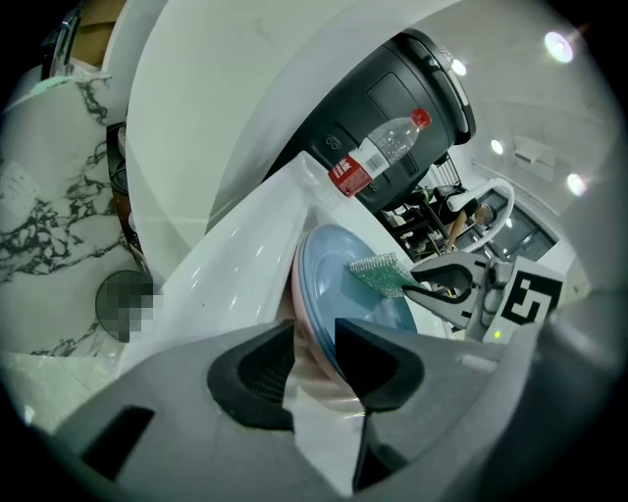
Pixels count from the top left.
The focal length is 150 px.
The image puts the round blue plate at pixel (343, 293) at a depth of 16.4 cm.
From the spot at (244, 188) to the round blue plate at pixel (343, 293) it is 26.5 cm.
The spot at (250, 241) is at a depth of 10.8 cm.
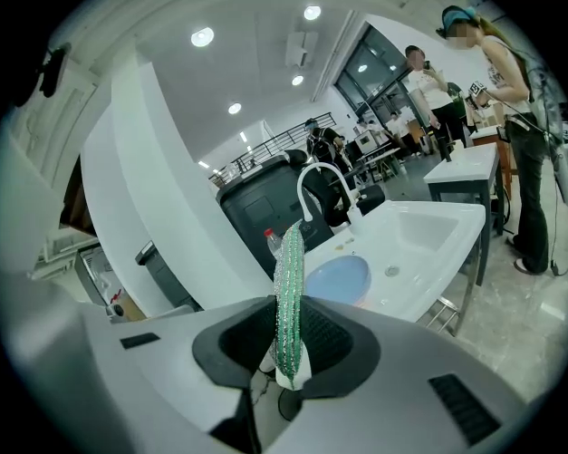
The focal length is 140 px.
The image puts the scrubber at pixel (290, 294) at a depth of 10.4 cm.
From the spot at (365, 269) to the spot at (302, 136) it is 652.5 cm.
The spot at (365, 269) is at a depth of 35.1 cm.
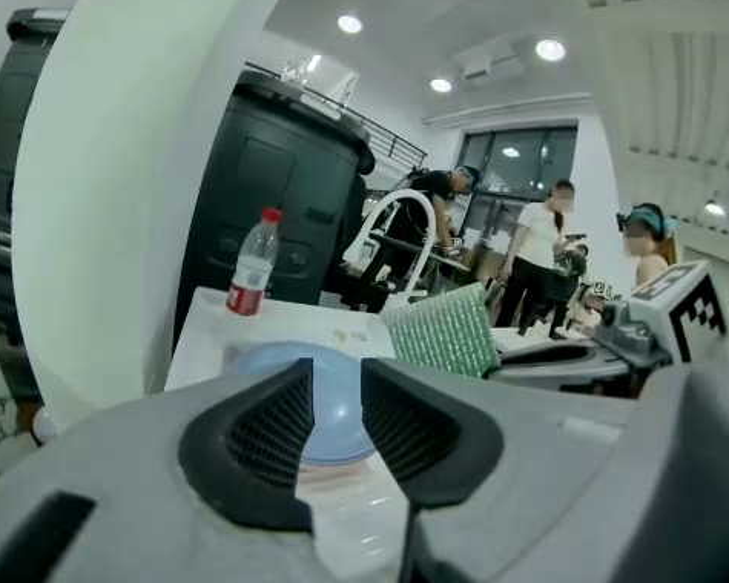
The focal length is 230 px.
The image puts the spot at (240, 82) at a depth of 37.4 cm.
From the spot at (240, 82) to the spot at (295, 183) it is 32.1 cm.
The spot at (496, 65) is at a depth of 304.6 cm.
